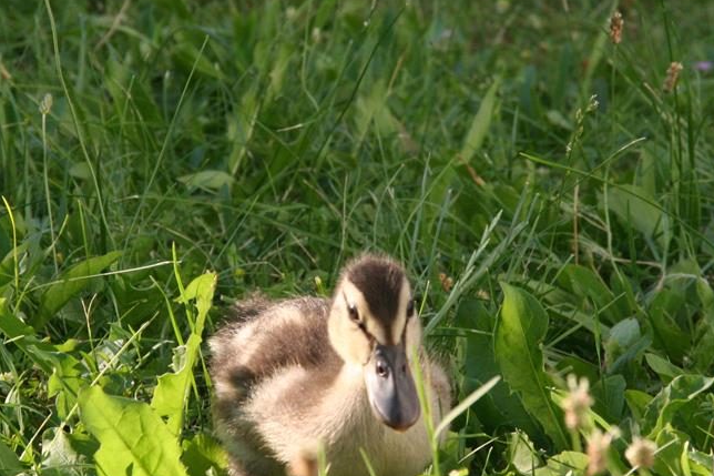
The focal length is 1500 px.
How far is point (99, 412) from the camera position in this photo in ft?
8.73

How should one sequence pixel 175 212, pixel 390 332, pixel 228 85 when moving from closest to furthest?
pixel 390 332 → pixel 175 212 → pixel 228 85

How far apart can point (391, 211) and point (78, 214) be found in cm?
78

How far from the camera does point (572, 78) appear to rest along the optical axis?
4.96 metres

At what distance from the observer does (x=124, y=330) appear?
332 centimetres

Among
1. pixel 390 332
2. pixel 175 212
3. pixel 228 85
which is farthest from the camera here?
pixel 228 85

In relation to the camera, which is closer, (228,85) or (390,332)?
(390,332)

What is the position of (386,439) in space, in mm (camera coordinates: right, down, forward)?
(55, 381, 2826)

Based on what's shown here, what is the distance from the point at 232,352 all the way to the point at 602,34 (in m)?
2.31

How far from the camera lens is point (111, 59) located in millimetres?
4437

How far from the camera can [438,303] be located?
139 inches

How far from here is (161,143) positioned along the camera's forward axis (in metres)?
4.14

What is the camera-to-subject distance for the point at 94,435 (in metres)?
2.66

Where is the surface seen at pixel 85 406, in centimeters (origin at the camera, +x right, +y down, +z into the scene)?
(-48, 30, 266)

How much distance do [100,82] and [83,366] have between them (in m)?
1.65

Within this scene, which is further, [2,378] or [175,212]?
[175,212]

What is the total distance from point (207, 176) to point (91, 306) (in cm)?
67

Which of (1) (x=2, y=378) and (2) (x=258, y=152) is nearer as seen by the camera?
(1) (x=2, y=378)

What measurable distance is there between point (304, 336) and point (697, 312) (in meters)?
1.06

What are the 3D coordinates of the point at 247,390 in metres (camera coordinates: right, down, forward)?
(-0.22, 0.31, 3.04)

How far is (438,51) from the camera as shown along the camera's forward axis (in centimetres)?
495

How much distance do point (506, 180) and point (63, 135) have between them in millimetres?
1240

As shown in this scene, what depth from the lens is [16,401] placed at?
9.97 feet
